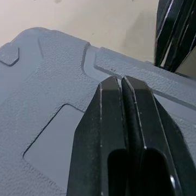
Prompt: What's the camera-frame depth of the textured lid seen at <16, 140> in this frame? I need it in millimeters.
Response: Close to 95 mm.

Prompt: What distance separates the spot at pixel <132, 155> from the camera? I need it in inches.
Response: Depth: 2.5 in.

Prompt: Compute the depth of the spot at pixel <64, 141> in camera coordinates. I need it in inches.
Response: Approximately 3.6 in.

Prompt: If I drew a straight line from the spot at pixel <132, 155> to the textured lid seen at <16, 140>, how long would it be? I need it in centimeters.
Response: They're about 5.6 cm apart.

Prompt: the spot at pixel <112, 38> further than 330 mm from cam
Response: No.

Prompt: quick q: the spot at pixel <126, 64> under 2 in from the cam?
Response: No.

